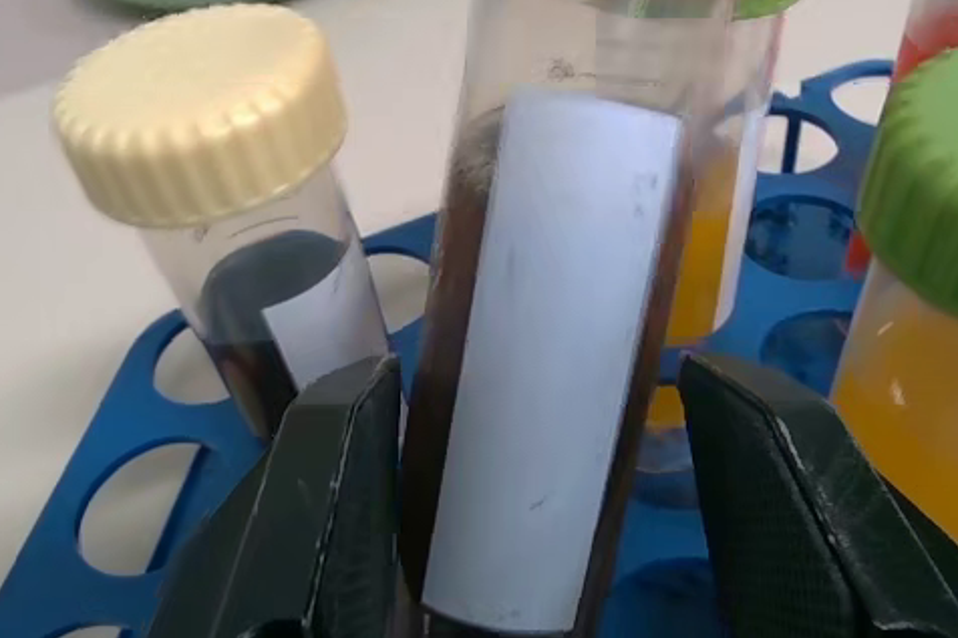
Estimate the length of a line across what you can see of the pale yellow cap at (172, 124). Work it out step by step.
Physical size ≈ 3.4 cm
Edges: (68, 159), (336, 70)
Size in the image = √((336 - 68)² + (159 - 70)²) = 282 px
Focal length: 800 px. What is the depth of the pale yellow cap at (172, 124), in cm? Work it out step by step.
Distance = focal length × physical size / size in the image = 800 × 3.4 / 282 = 9.6 cm
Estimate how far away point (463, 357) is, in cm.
8.6
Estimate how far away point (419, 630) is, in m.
0.094
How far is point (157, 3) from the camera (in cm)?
41.7
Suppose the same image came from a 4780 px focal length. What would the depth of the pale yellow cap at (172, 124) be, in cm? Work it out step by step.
Distance = focal length × physical size / size in the image = 4780 × 3.4 / 282 = 57.6 cm
